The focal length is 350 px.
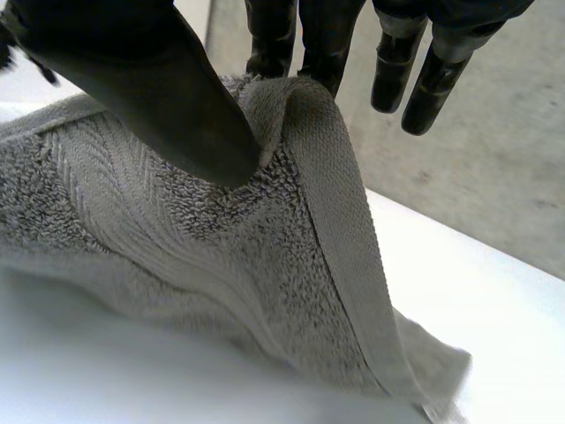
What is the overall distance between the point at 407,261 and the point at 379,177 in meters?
0.317

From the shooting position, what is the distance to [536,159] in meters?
0.586

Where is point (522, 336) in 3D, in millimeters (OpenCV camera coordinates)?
(278, 147, 394)

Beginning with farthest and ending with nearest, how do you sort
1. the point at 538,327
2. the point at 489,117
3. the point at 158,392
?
1. the point at 489,117
2. the point at 538,327
3. the point at 158,392

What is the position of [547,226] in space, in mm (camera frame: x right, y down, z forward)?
(460, 30, 591)

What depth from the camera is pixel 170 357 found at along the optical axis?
0.847ft

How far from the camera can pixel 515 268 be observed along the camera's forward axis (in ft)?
1.899

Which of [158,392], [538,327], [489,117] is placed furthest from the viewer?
[489,117]

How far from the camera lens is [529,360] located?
35.8cm

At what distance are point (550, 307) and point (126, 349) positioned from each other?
54.1 cm

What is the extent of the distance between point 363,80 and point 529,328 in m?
0.570

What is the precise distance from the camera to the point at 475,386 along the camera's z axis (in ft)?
1.002

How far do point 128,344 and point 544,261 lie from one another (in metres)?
0.669

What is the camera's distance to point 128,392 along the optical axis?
8.93 inches

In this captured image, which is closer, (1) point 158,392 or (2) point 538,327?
(1) point 158,392

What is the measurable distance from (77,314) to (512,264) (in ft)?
2.117

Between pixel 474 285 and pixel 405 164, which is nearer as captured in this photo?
pixel 474 285

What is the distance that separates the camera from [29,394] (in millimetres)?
214

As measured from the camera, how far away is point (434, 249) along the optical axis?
1.872 ft

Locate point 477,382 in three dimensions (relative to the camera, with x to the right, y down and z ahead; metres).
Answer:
(0.178, 0.157, 0.311)

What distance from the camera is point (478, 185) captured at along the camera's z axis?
0.651 metres

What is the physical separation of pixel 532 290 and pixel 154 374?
54.3 cm

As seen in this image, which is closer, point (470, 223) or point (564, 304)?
point (564, 304)
